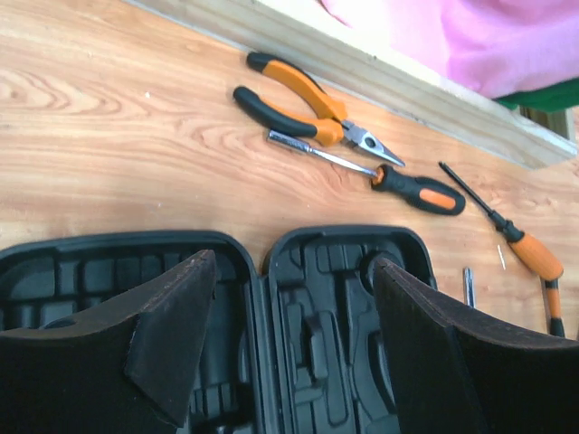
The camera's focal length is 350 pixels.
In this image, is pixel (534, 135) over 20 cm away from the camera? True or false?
true
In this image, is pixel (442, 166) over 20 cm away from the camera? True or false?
true
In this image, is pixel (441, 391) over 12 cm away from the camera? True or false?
false
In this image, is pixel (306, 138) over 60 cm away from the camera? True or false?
false
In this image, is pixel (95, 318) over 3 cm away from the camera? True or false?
true
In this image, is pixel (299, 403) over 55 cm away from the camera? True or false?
false
